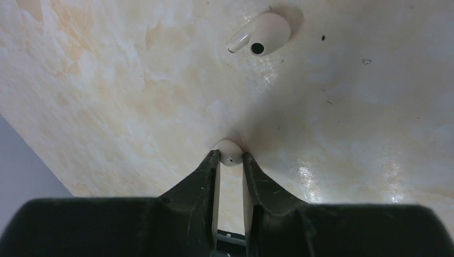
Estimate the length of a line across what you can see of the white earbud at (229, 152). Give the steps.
Physical size ≈ 2.0 cm
Opposite edges: (220, 141), (238, 164)
Apparent size = √((238 − 220)² + (164 − 141)²) = 29 px
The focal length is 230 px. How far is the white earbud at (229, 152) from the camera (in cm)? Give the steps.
Distance from the camera = focal length × physical size / apparent size = 230 × 2.0 / 29 = 15.9 cm
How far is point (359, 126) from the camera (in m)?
0.105
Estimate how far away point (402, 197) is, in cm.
11.4
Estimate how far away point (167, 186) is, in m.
0.234
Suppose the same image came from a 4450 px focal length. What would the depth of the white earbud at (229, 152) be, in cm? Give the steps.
Distance from the camera = focal length × physical size / apparent size = 4450 × 2.0 / 29 = 306.9 cm
